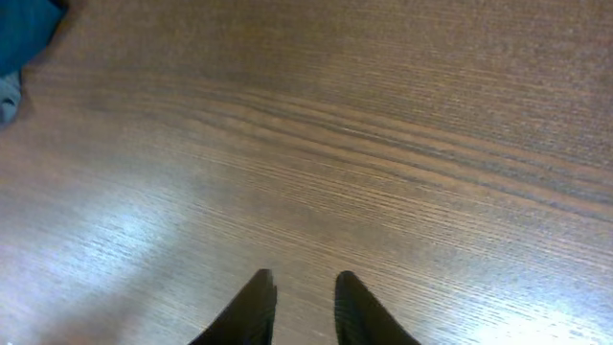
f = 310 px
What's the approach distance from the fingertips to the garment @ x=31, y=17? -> 22.9 cm
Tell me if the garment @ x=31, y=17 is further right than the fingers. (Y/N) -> N
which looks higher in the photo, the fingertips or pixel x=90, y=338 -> the fingertips
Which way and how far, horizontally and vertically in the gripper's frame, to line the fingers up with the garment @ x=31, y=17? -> 24.1 cm left, 8.1 cm up
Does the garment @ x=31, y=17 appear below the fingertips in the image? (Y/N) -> N
